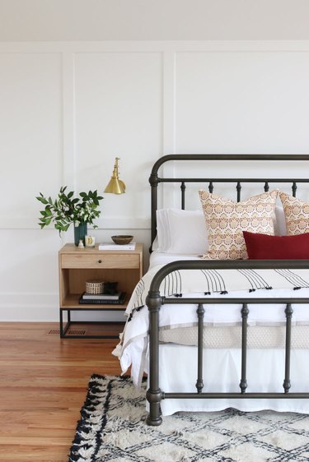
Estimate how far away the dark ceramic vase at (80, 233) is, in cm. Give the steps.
Endpoints: (84, 222), (84, 245)
Real span ≈ 16.8 cm
Apparent span = 245 - 222 = 23 px
Focal length ≈ 570 px
Depth = focal length · real span / apparent span = 570 · 16.8 / 23 = 416.3 cm
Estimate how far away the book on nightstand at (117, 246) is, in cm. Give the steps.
Endpoints: (98, 247), (135, 246)
Real span ≈ 26.8 cm
Apparent span = √((135 - 98)² + (247 - 246)²) = 37 px
Depth = focal length · real span / apparent span = 570 · 26.8 / 37 = 412.9 cm
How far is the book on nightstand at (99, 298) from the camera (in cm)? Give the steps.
Endpoints: (79, 299), (125, 298)
Real span ≈ 33.1 cm
Apparent span = √((125 - 79)² + (299 - 298)²) = 46 px
Depth = focal length · real span / apparent span = 570 · 33.1 / 46 = 410.2 cm
